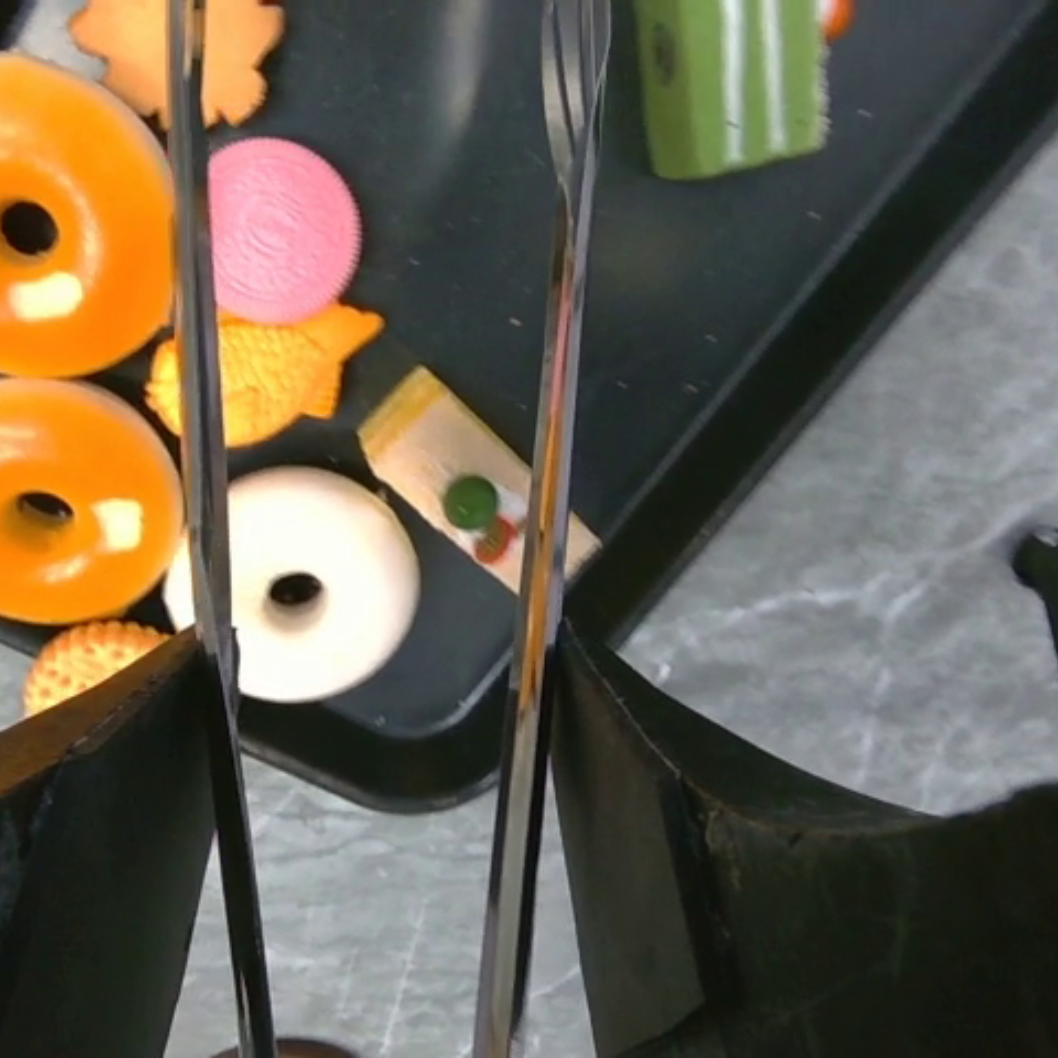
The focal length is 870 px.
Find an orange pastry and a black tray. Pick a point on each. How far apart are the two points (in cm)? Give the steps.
Orange pastry: pixel (14, 199), depth ≈ 18.8 cm
Black tray: pixel (743, 292), depth ≈ 25.5 cm
Difference across the image ≈ 18.4 cm
Depth difference = 25.5 - 18.8 = 6.7 cm
Distance = √(difference across the image² + depth difference²) = √(18.4² + 6.7²) = 19.6 cm
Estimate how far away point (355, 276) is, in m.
0.234
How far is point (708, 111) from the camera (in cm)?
20.7
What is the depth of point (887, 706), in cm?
33.1
